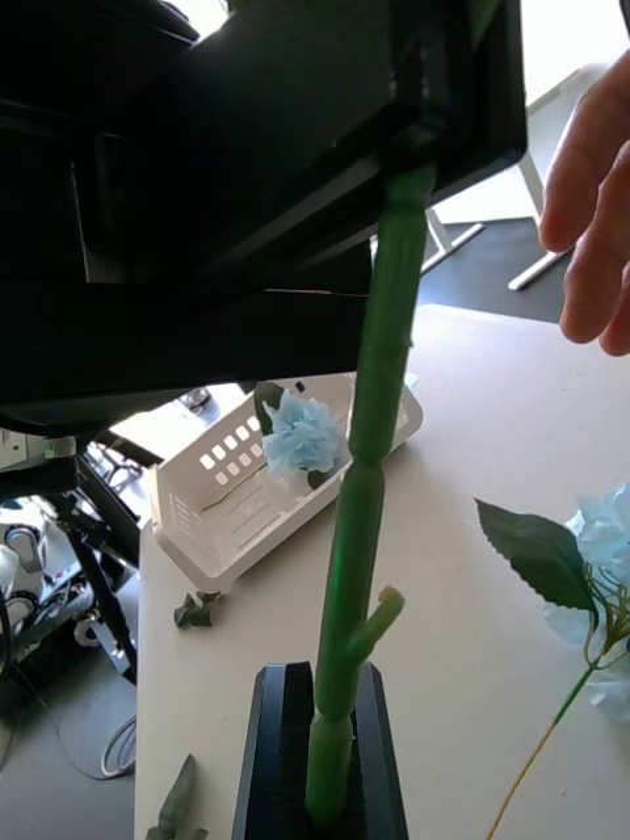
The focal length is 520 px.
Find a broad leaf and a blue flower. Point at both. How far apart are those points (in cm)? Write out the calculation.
Broad leaf: at (551, 561), depth ~ 32.7 cm
Blue flower: at (298, 433), depth ~ 70.0 cm
Offset in the image plane ~ 18.3 cm
Depth offset = 70.0 - 32.7 = 37.3 cm
Total distance = sqrt(offset in the image plane**2 + depth offset**2) = sqrt(18.3**2 + 37.3**2) = 41.5 cm
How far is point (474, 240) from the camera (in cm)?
345.4
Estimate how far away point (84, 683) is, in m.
2.108
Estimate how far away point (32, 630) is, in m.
2.286
